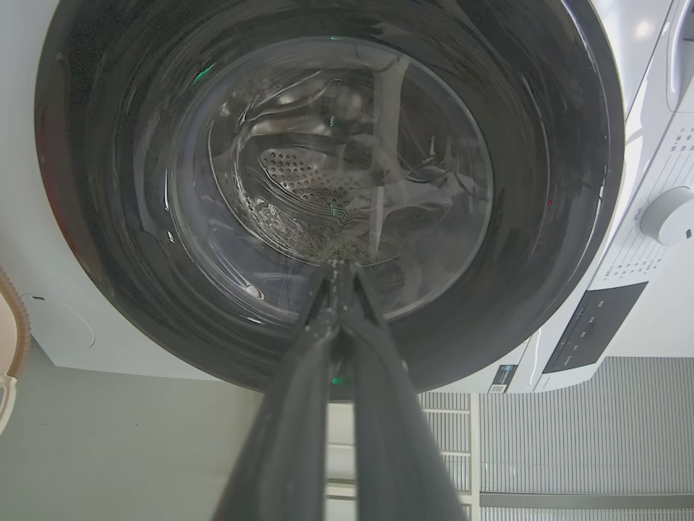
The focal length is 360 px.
Is the dark control panel @ x=596, y=325 less than 1000 mm away from where the picture was taken? Return JSON.
=> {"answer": true}
the depth at the spot at pixel x=108, y=186? Answer in millimetres. Return JSON.
=> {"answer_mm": 330}
Give me the depth of the spot at pixel x=535, y=187. Answer in millimetres. Return JSON.
=> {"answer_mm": 306}
Estimate the camera's range to the spot at pixel x=216, y=39. Answer in millimetres. Return JSON.
=> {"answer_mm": 269}
Are the camera and the spot at pixel x=578, y=51 separated by more than 100 mm? Return JSON.
=> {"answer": true}
